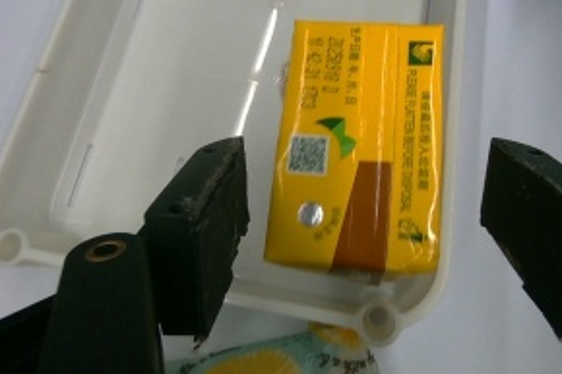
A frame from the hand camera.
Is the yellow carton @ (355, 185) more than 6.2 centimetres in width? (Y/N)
N
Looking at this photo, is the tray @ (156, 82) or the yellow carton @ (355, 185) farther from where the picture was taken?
It would be the tray.
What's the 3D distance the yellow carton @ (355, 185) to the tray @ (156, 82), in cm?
Straight line: 18.2 centimetres.
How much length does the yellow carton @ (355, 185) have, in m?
It measures roughly 0.062 metres.
